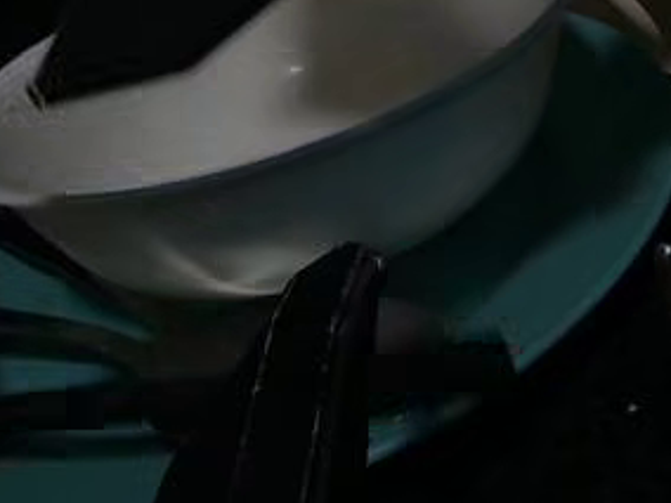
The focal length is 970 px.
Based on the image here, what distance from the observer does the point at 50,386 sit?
0.215 m

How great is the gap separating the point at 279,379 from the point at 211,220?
0.311 feet

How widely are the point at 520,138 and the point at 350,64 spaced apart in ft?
0.297

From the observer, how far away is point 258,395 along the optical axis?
0.081 meters

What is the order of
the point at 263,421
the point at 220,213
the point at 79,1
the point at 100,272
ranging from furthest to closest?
1. the point at 100,272
2. the point at 220,213
3. the point at 79,1
4. the point at 263,421

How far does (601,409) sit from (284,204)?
6.7cm

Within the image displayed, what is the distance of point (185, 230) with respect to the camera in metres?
0.178

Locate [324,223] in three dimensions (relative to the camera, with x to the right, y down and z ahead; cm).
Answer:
(-0.2, -0.6, 17.9)

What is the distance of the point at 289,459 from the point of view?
2.95 inches

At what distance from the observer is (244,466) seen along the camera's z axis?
7.5cm

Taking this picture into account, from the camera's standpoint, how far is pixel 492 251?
0.662 feet

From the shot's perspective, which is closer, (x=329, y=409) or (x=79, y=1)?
(x=329, y=409)

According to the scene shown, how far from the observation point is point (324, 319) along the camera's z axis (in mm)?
89

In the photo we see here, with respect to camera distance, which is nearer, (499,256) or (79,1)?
(79,1)

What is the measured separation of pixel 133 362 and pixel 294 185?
0.066 meters

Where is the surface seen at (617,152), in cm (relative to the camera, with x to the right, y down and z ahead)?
(6.4, -2.2, 20.8)

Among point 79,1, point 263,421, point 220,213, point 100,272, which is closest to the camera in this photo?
point 263,421

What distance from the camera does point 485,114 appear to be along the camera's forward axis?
17.9 centimetres

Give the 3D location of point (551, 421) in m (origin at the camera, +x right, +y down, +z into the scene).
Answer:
(0.039, 0.030, 0.171)

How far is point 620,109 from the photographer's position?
22.0 centimetres

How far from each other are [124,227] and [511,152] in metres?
0.080

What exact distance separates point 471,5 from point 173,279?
0.111 meters

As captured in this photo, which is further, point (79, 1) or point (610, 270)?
point (610, 270)
